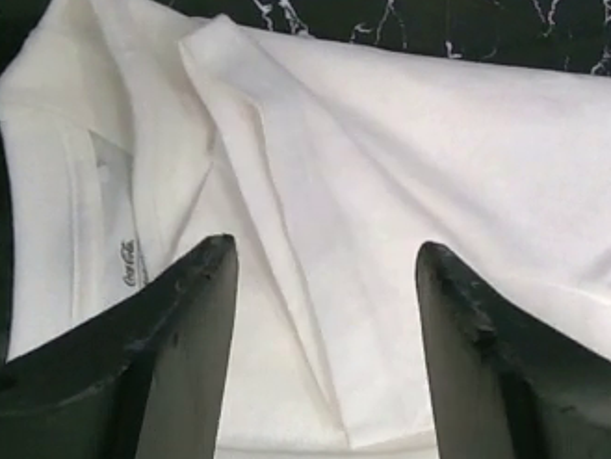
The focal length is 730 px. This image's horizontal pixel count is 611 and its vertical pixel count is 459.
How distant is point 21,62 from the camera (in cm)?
24.1

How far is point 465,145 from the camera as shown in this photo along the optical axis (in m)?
0.31

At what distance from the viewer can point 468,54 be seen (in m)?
0.32

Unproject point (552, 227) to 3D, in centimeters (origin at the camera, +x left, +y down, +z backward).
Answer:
(-11.6, -0.1, -33.7)

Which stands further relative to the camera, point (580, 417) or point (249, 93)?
point (249, 93)

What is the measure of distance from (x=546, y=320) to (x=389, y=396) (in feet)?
0.29

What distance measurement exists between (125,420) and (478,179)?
0.26 metres

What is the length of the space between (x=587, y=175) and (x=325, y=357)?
154mm

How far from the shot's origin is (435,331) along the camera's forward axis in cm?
13.7

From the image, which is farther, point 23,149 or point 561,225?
point 561,225

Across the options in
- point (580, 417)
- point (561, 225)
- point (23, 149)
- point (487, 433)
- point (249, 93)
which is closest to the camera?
point (580, 417)

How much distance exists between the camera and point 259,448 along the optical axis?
0.966 feet

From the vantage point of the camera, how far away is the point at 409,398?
313 millimetres

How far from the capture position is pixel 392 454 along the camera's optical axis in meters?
0.32

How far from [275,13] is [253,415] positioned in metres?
0.16

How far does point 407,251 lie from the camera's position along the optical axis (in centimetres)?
30.8

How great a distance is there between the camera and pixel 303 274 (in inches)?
11.42

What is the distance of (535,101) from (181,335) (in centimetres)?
26.1

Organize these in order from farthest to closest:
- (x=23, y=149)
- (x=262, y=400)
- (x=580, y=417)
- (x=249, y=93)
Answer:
(x=262, y=400) > (x=249, y=93) > (x=23, y=149) > (x=580, y=417)

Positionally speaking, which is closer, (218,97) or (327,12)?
(218,97)

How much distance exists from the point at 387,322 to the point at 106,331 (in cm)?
21.9

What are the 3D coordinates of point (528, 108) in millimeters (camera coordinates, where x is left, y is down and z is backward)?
(-101, -55, -321)

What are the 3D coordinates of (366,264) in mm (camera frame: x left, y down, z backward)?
(-26, 14, -301)
